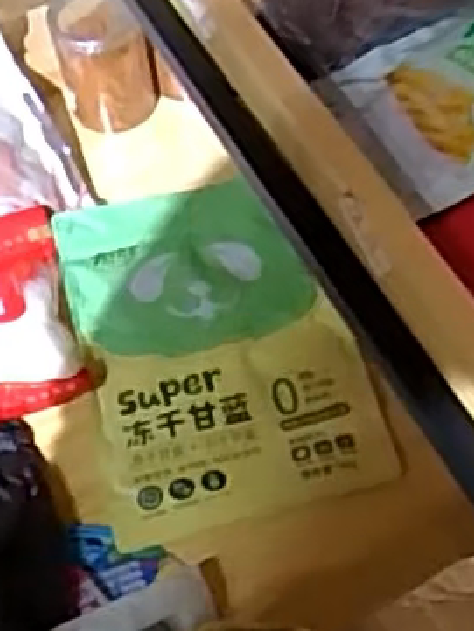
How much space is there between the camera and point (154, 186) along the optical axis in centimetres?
106.0

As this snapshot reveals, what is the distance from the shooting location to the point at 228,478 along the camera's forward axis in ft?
2.894

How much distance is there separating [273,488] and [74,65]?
17.57 inches

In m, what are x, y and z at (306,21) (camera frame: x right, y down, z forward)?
(0.036, -0.149, 0.565)

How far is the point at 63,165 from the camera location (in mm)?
1061

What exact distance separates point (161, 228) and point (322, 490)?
0.977 ft

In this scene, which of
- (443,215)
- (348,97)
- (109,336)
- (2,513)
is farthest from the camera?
(109,336)

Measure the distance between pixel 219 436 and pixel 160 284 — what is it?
0.512 ft

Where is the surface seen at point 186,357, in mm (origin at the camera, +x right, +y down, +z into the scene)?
(-42, 35, 932)

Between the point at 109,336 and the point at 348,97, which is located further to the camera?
the point at 109,336

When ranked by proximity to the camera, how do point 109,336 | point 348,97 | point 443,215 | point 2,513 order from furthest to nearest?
point 109,336, point 2,513, point 348,97, point 443,215

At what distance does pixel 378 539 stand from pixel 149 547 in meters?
0.175

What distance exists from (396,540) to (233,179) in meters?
0.381

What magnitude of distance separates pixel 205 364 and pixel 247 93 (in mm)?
380

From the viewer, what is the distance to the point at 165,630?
800mm

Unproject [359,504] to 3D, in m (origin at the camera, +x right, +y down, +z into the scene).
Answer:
(0.094, 0.144, 0.846)

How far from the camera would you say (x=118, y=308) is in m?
0.972

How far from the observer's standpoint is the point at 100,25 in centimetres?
105.7

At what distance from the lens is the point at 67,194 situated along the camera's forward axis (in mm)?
1048

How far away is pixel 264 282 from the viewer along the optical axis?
97.9cm

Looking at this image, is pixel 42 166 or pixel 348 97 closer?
pixel 348 97

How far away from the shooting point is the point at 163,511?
87.0cm
